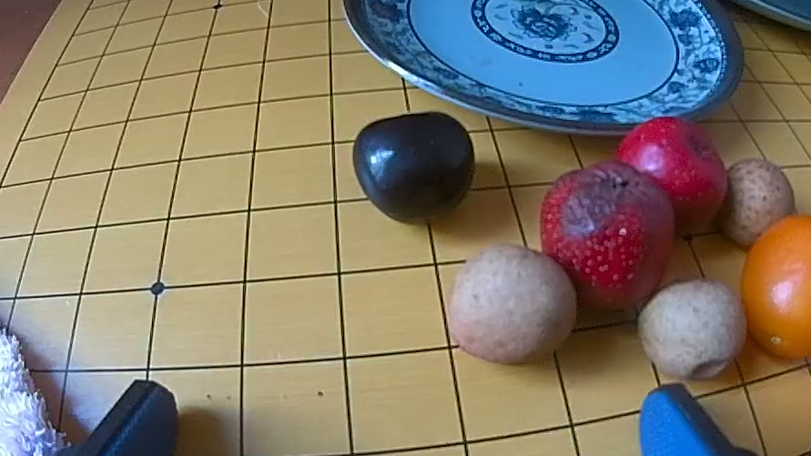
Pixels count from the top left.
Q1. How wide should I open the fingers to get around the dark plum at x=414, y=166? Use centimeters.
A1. 2.8

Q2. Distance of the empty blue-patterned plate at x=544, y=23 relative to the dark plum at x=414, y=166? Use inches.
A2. 4.1

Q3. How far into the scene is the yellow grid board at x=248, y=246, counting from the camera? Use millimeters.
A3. 139

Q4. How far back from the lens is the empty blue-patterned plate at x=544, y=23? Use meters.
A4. 0.192

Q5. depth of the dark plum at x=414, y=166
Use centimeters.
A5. 12.6

